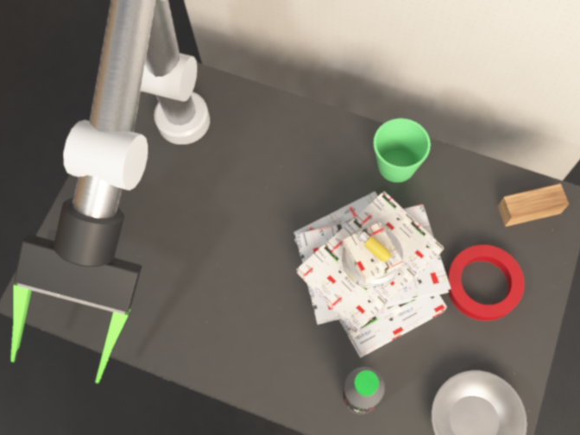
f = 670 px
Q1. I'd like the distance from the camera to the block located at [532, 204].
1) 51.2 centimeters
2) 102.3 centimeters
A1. 2

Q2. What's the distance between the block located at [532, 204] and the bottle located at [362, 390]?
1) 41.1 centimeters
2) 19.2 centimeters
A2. 1

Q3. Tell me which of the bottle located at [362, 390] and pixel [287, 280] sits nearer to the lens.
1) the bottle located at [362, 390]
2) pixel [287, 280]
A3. 1

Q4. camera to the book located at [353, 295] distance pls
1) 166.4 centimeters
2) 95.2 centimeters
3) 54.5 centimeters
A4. 2

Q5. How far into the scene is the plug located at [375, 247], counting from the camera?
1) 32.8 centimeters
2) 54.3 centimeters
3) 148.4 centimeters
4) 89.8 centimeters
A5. 4

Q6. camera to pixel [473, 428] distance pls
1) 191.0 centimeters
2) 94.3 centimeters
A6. 2

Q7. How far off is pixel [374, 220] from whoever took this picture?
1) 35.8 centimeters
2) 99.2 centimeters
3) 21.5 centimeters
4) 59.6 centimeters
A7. 2

